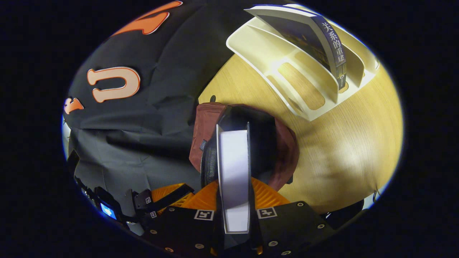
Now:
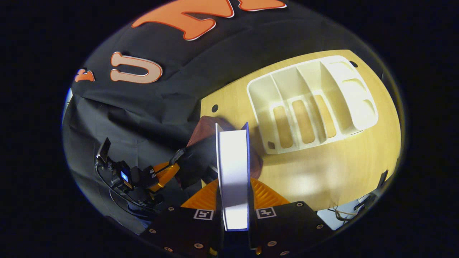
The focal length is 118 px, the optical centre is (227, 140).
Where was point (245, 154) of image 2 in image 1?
moved
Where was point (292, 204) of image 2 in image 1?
on the gripper
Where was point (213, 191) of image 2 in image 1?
on the gripper
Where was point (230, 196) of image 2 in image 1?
moved
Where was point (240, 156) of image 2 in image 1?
moved
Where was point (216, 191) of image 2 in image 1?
on the gripper
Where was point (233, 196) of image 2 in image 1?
moved
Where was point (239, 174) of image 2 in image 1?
moved
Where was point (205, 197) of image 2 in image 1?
on the gripper
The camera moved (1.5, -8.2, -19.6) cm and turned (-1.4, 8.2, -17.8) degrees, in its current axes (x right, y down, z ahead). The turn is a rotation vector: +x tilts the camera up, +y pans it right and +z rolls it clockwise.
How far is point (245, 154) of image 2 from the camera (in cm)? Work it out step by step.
Match in image 1: it moved, so can't triangulate
Depth by eye ~ 11.9 cm
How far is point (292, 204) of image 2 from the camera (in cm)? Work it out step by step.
Match in image 1: it moves with the camera, so can't triangulate
Depth by eye ~ 6.8 cm
